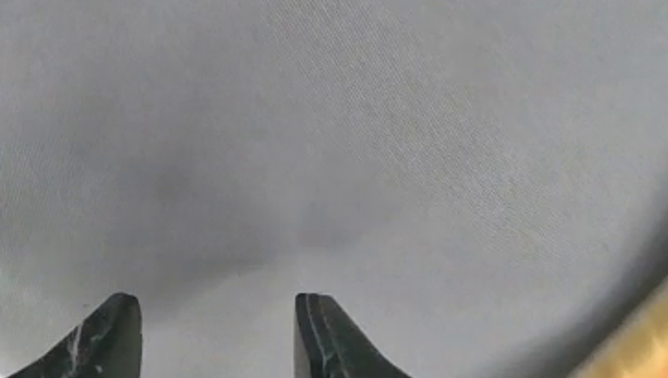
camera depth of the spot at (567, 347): 19 cm
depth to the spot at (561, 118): 16 cm
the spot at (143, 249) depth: 17 cm
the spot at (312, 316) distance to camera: 13 cm
